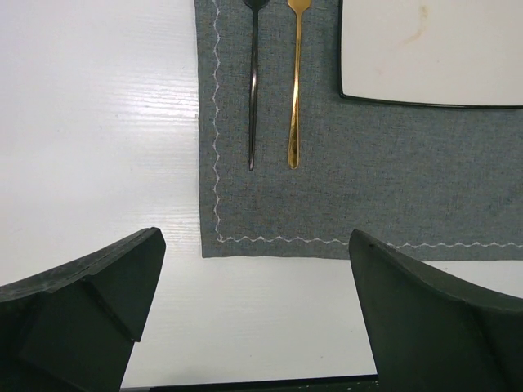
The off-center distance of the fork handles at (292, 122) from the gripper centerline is 3.1 centimeters right.
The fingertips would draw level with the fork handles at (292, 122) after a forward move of 19.1 centimeters.
